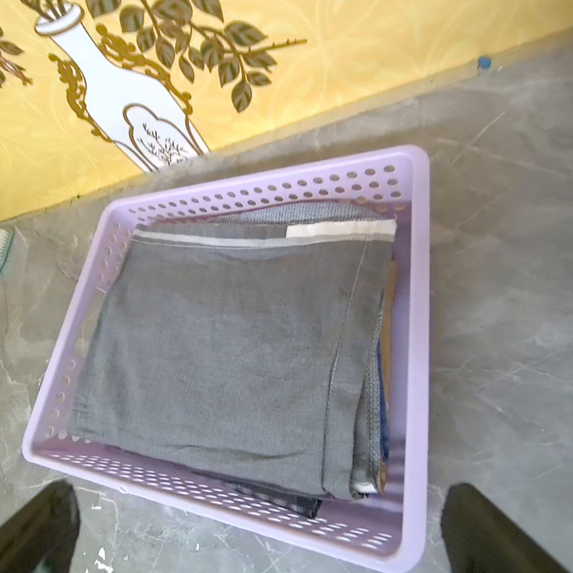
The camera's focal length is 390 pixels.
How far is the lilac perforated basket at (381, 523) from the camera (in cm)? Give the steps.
Physical size ~ 26.0 cm
Edges: (215, 519), (325, 160)
Apparent size = sqrt((325 - 215)**2 + (519 - 160)**2) = 375 px
Depth = focal length * physical size / apparent size = 390 * 26.0 / 375 = 27.0 cm
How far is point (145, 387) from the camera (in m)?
0.336
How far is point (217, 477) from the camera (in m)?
0.292
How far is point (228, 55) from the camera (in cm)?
43.7
